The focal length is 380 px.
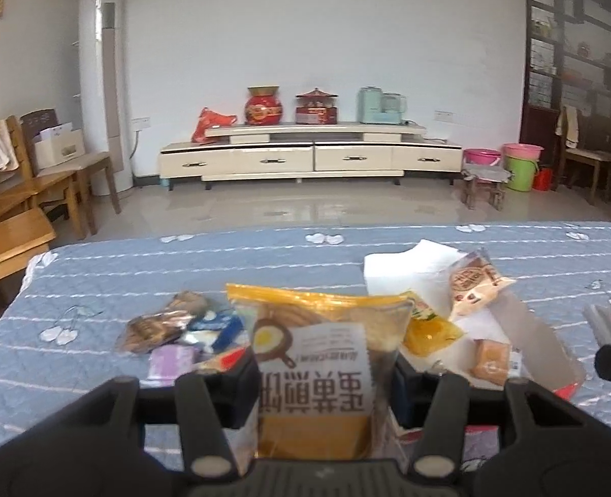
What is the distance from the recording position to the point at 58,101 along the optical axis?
200.6cm

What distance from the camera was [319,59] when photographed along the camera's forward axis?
7.950ft

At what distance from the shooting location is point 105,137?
232.8 cm

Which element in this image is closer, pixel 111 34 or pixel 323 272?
pixel 323 272

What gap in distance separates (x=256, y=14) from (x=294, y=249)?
2.344m

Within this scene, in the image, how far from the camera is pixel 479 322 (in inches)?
15.60

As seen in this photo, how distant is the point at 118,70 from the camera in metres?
2.271

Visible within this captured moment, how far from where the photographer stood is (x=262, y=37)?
7.678 feet

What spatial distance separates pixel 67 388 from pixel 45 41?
248.8cm

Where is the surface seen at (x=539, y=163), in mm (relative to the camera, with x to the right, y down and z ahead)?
(1878, -723, 2617)

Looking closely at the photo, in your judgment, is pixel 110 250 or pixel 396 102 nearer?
pixel 110 250

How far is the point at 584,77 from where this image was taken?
2.319m

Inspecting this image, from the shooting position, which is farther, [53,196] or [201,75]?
[201,75]

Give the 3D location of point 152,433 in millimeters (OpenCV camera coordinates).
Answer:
(-131, 152, 275)

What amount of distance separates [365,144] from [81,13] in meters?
2.244

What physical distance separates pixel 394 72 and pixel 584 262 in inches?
90.05

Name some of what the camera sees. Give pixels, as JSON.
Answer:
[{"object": "yellow egg-pancake bag", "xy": [321, 358]}]

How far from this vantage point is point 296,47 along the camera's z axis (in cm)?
238.1
